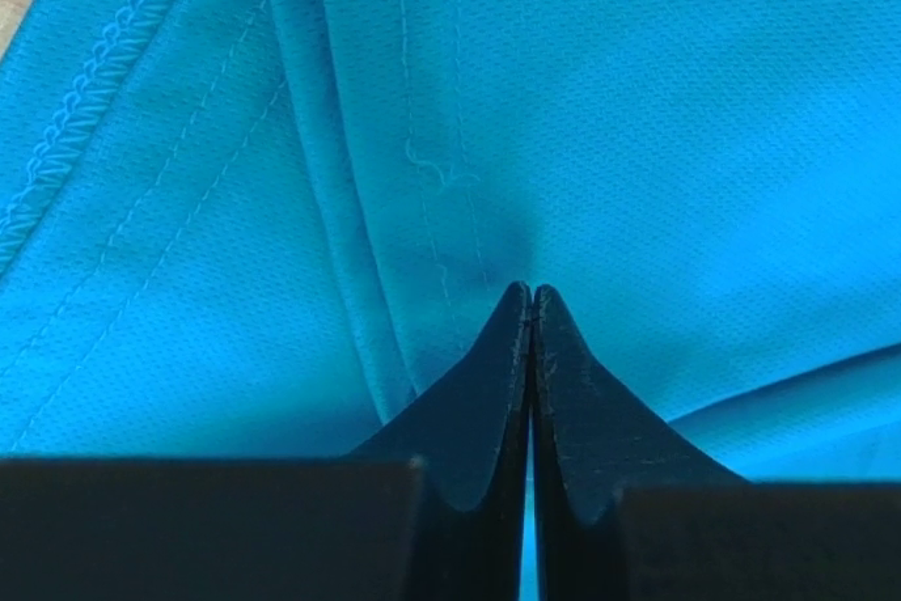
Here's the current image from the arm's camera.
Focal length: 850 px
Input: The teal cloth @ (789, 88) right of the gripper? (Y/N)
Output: Y
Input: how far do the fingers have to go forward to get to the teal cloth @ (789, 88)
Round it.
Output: 3 cm
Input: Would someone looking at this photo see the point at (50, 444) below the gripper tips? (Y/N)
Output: Y
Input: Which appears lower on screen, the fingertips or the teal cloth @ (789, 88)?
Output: the fingertips
